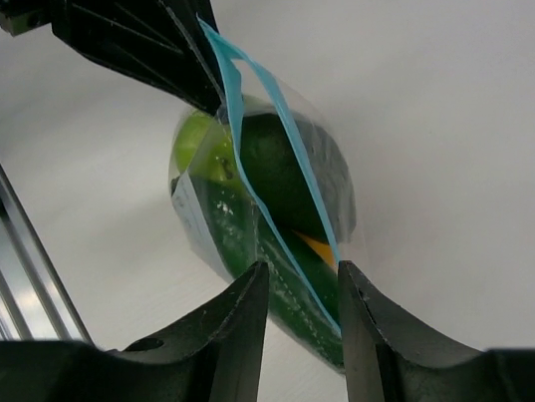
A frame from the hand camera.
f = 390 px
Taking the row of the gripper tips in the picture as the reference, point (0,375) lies below it.
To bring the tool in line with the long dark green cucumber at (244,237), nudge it left.
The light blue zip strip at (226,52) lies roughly 10.2 cm from the fingertips.
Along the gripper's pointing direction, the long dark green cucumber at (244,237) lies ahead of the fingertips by 4.4 cm.
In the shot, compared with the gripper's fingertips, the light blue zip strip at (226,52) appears higher.
